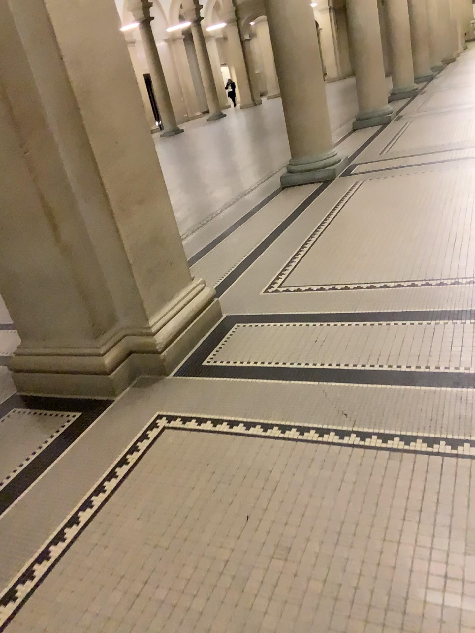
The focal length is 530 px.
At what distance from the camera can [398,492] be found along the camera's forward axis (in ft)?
5.63

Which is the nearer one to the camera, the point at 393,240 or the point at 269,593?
the point at 269,593

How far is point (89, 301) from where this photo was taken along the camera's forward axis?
8.95 feet

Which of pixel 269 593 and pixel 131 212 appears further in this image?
pixel 131 212

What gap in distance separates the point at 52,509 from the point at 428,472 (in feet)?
4.54

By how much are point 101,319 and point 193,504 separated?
1.26 metres

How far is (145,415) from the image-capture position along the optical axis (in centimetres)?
250

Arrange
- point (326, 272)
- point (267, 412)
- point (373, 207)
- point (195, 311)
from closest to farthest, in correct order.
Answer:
point (267, 412)
point (195, 311)
point (326, 272)
point (373, 207)

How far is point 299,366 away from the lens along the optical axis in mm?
2600

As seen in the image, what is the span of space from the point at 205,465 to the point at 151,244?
1341 mm

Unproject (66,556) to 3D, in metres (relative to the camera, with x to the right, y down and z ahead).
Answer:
(-0.57, 0.83, 1.77)

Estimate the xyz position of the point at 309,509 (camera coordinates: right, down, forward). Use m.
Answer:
(0.24, 0.66, 1.74)

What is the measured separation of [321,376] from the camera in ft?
8.11

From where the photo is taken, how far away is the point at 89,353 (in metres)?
2.73

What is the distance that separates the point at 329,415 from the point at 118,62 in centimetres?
200

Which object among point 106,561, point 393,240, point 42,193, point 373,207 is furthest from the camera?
point 373,207

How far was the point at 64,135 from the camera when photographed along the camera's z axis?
2500 millimetres

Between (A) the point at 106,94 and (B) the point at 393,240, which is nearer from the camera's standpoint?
(A) the point at 106,94

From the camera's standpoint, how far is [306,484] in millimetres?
1847

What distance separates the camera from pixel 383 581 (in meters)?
1.44

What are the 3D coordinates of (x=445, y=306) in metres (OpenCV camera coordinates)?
(1.11, -0.02, 2.79)

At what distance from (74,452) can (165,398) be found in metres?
0.50

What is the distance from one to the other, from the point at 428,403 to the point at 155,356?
4.75 ft
